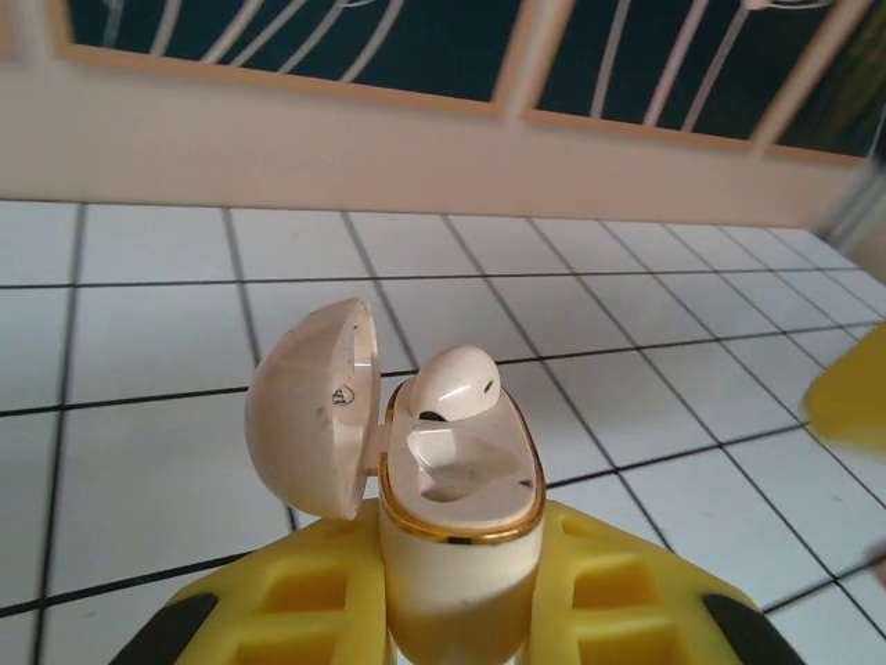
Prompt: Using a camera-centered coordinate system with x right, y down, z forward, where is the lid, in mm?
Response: (-14, 7, 62)

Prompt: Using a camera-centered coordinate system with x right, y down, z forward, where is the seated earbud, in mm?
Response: (3, 8, 88)

